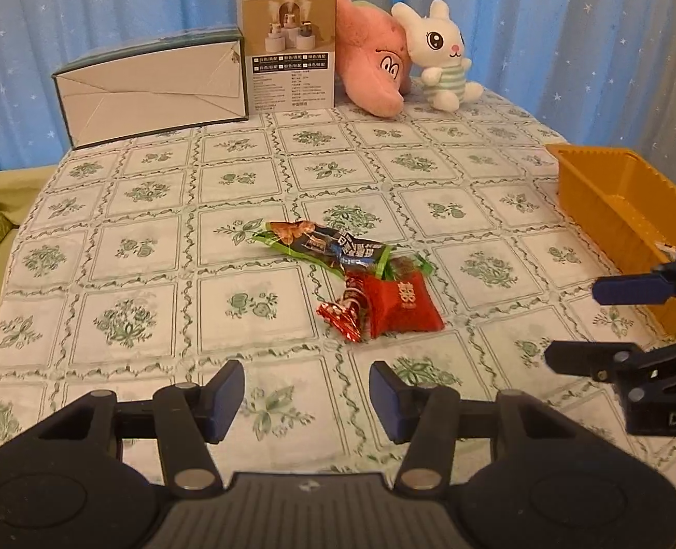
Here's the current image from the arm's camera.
The carton at (290, 56) has a depth from the camera of 19.1 in.
Relative to the camera, point (604, 107) sits at a depth of 32.0 in.
Along the camera's viewing axis, the white bunny at (443, 59) is 20.3 in out.
Judging by eye, the pink plush at (373, 69) is 20.3 in from the camera.
Point (100, 165) lies at roughly 16.4 in from the camera.
The white box at (153, 95) lies at roughly 17.5 in from the camera.
Point (523, 292) lies at roughly 12.0 in from the camera.
Of the pair point (546, 13) and point (67, 130), the one farther out is point (546, 13).
